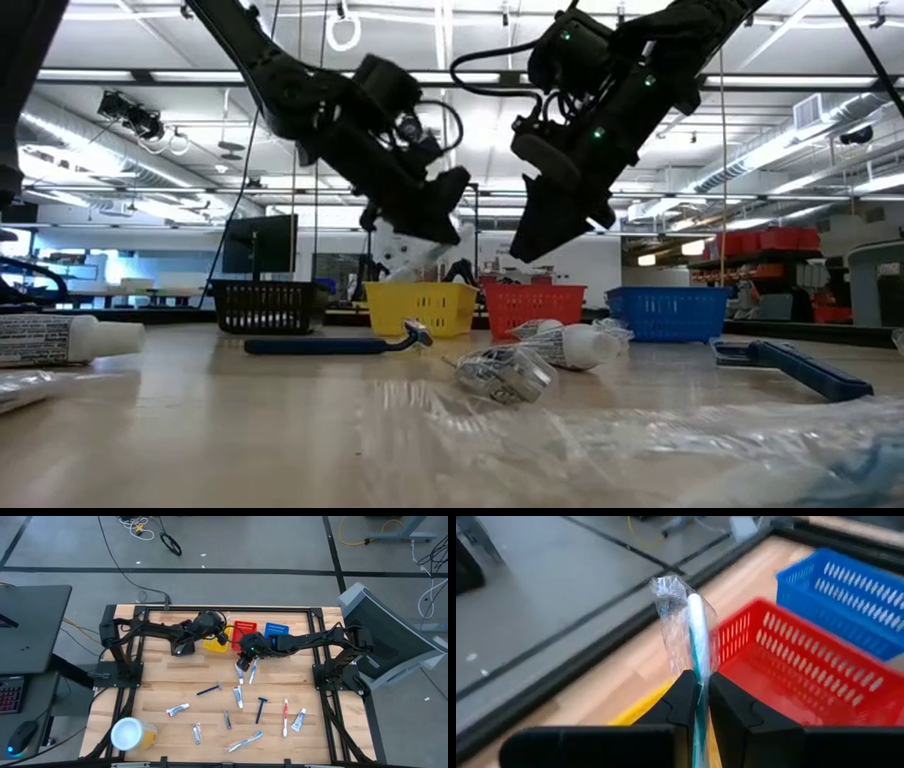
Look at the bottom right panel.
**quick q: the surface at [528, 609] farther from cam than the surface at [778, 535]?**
yes

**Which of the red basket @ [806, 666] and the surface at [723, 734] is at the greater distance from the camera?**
the red basket @ [806, 666]

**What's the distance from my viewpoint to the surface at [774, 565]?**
39.9 centimetres

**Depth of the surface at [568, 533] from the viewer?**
245.2 centimetres

